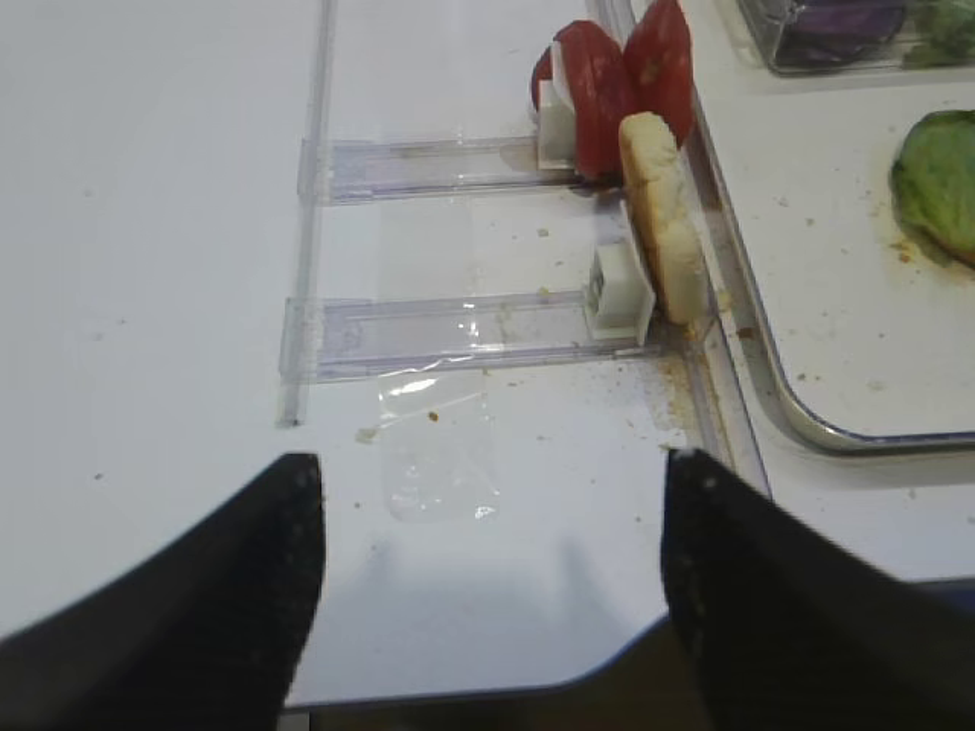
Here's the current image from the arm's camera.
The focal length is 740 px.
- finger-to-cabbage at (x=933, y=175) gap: 11.2 inches.
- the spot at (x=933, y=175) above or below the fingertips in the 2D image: Above.
